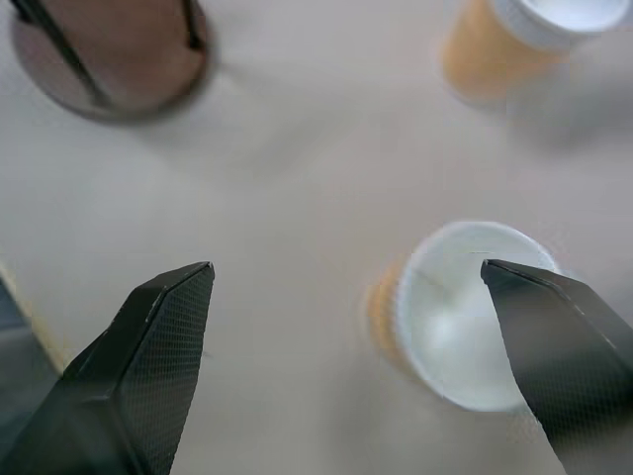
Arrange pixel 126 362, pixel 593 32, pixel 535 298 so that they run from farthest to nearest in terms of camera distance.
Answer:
pixel 593 32, pixel 535 298, pixel 126 362

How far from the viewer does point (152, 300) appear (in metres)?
0.072

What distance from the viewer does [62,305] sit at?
201 mm

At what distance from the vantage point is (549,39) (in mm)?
194

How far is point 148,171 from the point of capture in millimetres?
220

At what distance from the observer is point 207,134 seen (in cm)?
23.0

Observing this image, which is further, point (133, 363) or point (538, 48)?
point (538, 48)

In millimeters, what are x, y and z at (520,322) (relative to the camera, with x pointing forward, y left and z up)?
(85, -46, -19)

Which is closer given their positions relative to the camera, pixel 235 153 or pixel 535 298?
pixel 535 298

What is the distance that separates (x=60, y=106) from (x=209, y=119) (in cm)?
8.1

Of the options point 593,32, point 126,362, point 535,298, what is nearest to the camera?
point 126,362

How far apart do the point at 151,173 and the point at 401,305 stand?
0.153 metres

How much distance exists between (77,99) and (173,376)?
20.5 cm

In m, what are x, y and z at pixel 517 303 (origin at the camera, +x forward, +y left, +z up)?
(0.087, -0.046, -0.015)

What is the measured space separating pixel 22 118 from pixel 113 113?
47mm

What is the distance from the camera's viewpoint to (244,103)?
0.779 ft

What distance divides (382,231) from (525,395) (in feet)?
0.524

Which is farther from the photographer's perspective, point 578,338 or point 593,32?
point 593,32

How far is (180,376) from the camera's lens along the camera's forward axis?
0.078 m

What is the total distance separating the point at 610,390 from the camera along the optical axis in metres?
0.062

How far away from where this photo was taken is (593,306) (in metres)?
0.071

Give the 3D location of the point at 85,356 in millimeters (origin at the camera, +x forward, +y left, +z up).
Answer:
(62, 36, -19)

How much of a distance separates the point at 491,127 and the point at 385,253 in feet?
0.394
